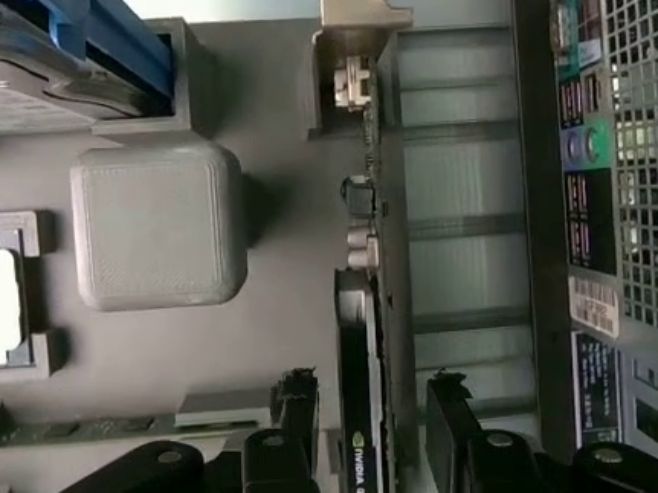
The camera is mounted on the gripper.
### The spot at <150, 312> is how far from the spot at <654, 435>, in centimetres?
19.5 centimeters

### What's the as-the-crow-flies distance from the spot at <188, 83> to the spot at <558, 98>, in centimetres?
13.9 centimeters

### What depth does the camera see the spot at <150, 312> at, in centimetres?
24.5 centimeters

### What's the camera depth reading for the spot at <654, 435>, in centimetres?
21.5 centimeters

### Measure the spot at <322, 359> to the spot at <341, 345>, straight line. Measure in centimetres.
7.6 centimeters

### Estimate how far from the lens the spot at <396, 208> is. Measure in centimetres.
24.6 centimeters

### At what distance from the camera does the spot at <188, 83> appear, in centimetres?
20.0 centimeters

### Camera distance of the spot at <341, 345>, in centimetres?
17.5 centimeters

